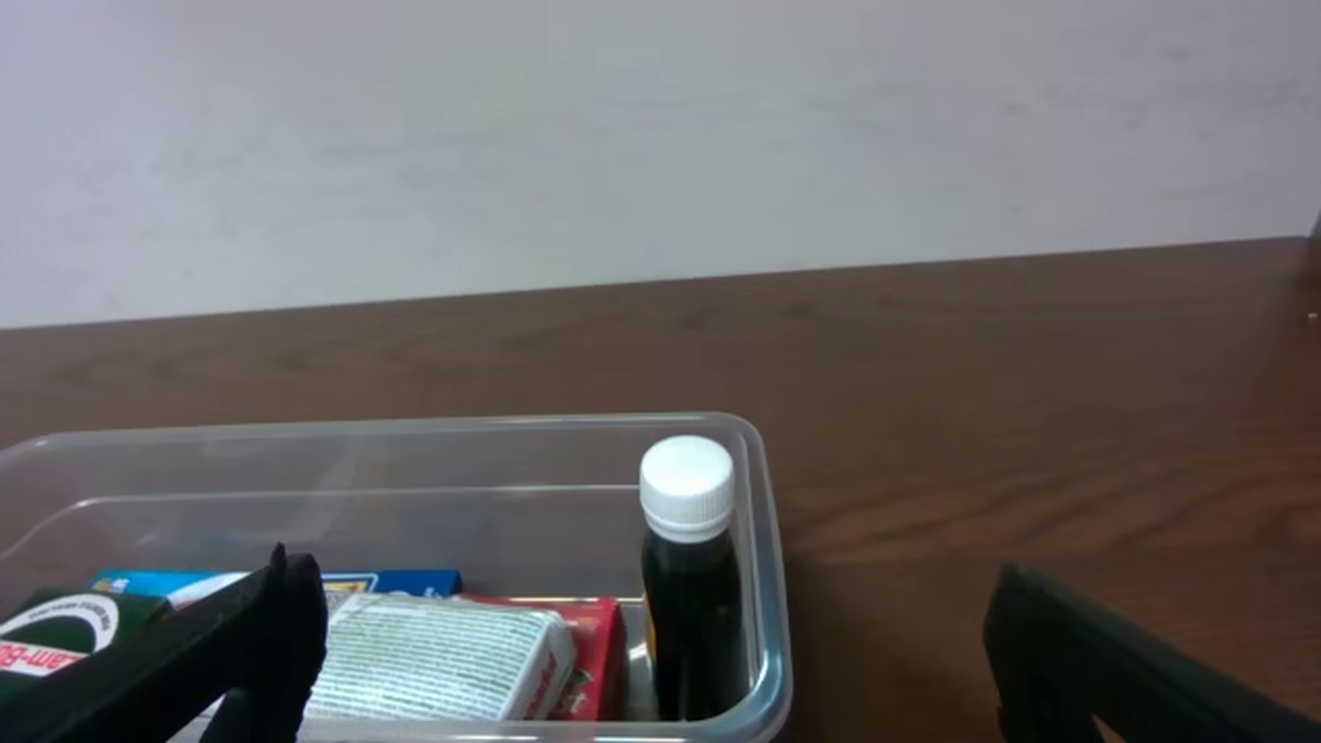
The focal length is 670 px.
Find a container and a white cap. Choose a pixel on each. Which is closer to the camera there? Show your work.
Container: pixel (498, 496), depth ≈ 27.9 cm
White cap: pixel (686, 463), depth ≈ 19.9 cm
Depths: 19.9 < 27.9
Closer to the camera: white cap
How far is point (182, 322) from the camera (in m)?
0.606
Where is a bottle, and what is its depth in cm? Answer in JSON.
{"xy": [690, 564], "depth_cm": 19.8}
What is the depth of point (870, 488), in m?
0.354
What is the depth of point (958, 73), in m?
0.515
